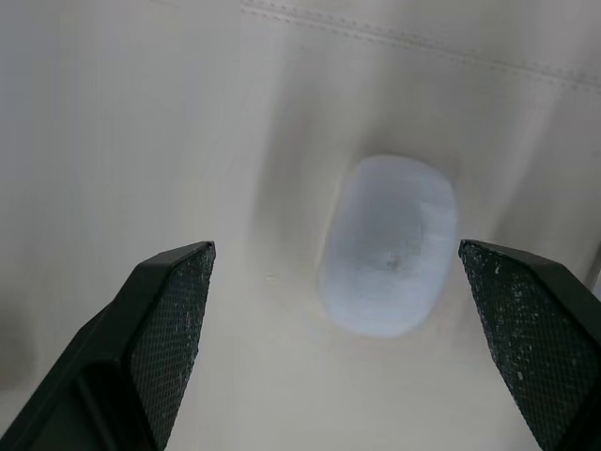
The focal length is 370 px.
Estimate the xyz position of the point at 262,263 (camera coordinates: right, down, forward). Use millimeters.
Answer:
(-14, 13, 126)

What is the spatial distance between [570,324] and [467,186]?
0.210 ft

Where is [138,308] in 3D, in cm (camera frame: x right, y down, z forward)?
(-2.8, 1.4, 6.3)

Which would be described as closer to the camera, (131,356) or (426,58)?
(131,356)

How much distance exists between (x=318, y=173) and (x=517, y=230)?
68mm

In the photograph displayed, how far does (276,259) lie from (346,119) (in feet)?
0.17

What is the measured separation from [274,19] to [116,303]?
0.336 feet

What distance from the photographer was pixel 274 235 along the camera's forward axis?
0.12 m

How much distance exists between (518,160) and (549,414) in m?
0.08

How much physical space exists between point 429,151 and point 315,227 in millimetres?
44

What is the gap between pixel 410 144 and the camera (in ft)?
0.39

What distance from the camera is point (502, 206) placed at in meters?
0.12

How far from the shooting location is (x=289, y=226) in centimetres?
12.5

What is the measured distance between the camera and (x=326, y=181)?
0.403 ft

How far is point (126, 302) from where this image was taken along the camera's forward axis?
0.06m

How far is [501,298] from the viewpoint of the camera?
8.2cm

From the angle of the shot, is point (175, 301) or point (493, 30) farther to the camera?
point (493, 30)

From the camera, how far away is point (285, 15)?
120 mm

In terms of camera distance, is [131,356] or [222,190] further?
[222,190]

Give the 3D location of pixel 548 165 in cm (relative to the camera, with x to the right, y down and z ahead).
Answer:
(8.1, -2.0, 12.0)

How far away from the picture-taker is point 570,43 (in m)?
0.12
